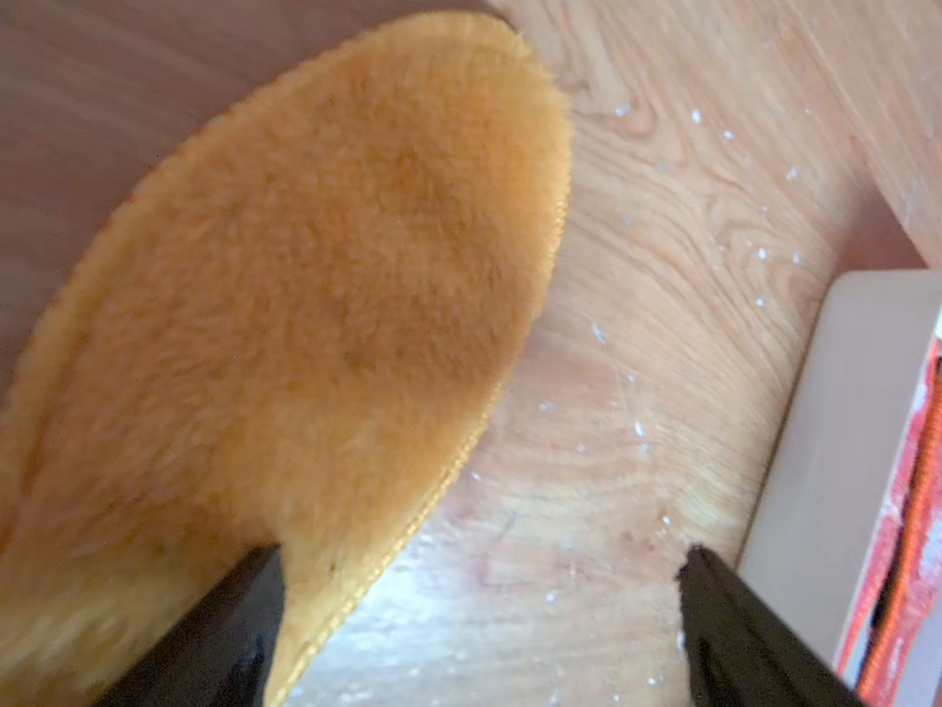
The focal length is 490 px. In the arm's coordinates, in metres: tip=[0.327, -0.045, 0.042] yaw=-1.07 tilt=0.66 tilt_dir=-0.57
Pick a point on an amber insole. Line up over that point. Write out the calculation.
Amber insole: pixel (274, 350)
Where the gripper would land: (420, 511)
Error right in the picture ≈ -0.030 m
Error up in the picture ≈ 0.041 m
Picture right, in the arm's axes = (cos(yaw), sin(yaw)) = (cos(-1.07), sin(-1.07)) = (0.480, -0.877)
Picture up, in the arm's axes = (-sin(yaw), cos(yaw)) = (0.877, 0.480)
Move = error right * picture right + error up * picture up = -0.030 * (0.480, -0.877) + 0.041 * (0.877, 0.480) = (0.022, 0.046) m
Goal = tip + move = (0.327, -0.045) + (0.022, 0.046) = (0.349, 0.001) m
Length of the move = sqrt(0.022^2 + 0.046^2) = 0.051 m
Lined up before the move (within 0.02 m)? 0.051 >= 0.02, so no
